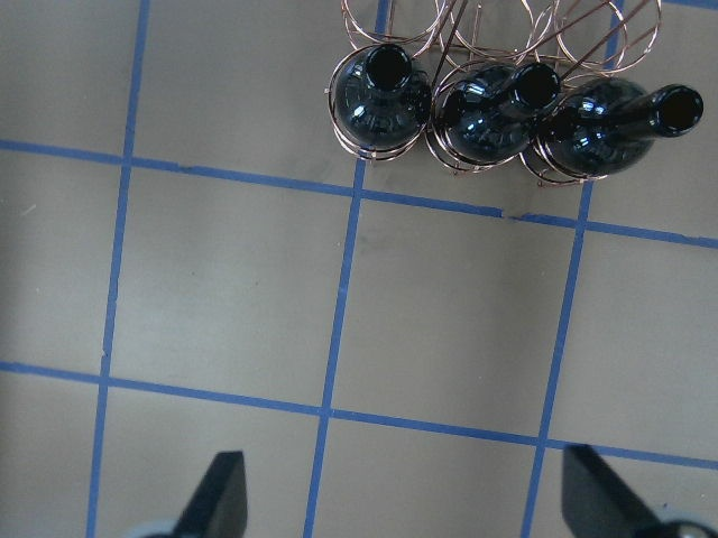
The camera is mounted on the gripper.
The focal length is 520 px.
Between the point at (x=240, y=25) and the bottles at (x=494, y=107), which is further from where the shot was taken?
point at (x=240, y=25)
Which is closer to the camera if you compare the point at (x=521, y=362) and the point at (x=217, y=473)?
point at (x=217, y=473)
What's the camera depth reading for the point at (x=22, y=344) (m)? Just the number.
0.568
